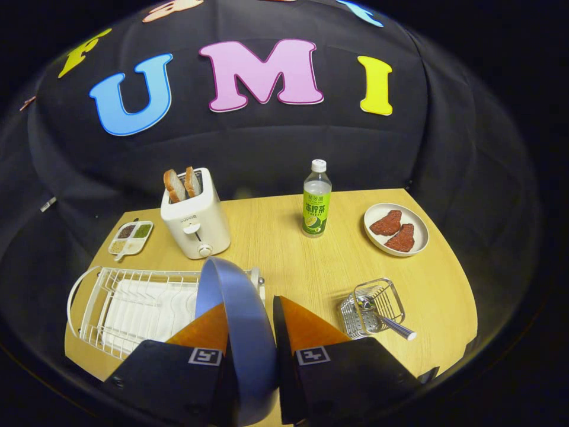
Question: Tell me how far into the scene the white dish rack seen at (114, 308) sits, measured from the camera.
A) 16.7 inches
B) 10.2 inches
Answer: B

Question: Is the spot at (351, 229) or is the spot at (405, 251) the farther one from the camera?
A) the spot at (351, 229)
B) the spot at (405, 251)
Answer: A

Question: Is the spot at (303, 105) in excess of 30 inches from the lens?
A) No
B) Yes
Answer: A

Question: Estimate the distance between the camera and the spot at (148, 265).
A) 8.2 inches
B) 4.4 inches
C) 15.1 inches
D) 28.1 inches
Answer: C

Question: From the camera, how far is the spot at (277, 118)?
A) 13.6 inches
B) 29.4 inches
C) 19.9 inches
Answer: C

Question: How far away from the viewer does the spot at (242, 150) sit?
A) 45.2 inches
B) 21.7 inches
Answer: B

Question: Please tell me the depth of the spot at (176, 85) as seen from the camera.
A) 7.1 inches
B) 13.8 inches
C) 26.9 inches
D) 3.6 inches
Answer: B

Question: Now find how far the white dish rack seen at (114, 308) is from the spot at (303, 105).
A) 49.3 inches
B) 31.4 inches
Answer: B

